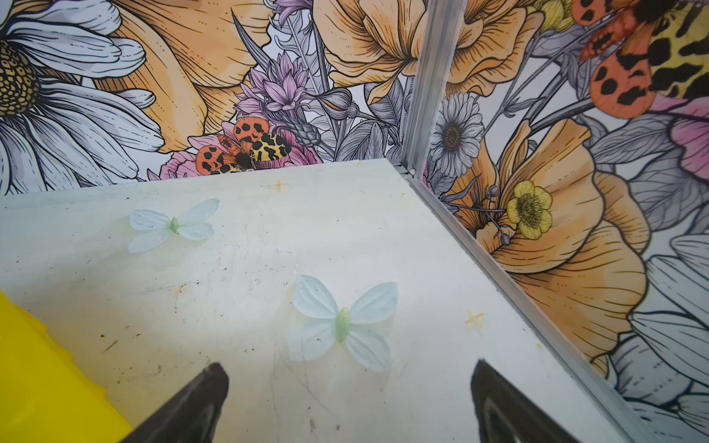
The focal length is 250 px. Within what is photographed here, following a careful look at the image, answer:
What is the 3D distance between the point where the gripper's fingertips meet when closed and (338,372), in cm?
11.3

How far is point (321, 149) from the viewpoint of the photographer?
0.437m

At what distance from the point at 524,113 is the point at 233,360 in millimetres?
376

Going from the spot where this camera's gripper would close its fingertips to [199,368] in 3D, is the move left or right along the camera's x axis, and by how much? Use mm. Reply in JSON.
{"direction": "left", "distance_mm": 114}

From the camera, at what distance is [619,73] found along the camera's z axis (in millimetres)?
203

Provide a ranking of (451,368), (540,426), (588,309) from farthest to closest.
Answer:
(588,309) > (451,368) > (540,426)

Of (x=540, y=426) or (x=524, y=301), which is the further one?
(x=524, y=301)

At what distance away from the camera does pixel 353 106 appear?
40.8cm

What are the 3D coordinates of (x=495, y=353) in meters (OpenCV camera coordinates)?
(0.125, 0.098, 0.211)

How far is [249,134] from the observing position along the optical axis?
0.389 metres

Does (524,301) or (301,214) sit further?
(301,214)

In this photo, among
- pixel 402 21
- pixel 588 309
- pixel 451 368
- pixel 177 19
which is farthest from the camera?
pixel 402 21

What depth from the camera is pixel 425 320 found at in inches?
9.05

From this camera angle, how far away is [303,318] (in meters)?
0.225

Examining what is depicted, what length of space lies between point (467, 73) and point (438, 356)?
34.9 cm

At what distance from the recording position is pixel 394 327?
22.3 centimetres

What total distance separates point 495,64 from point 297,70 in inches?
10.29

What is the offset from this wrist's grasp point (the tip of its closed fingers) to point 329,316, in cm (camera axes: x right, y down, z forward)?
(-1.6, 2.4, 13.4)

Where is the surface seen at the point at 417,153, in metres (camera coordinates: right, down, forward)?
(0.128, -0.134, 0.464)

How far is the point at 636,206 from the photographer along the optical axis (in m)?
0.205

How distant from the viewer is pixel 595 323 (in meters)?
0.242

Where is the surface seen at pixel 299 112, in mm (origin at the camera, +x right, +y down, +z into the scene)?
(-78, -173, 390)

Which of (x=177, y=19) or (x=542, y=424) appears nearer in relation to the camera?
(x=542, y=424)

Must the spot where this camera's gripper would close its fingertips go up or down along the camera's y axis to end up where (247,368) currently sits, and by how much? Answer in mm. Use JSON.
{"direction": "down", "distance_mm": 50}

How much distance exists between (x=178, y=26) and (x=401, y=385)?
428 mm

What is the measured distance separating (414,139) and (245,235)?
0.332 m

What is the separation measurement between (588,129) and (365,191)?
0.244 metres
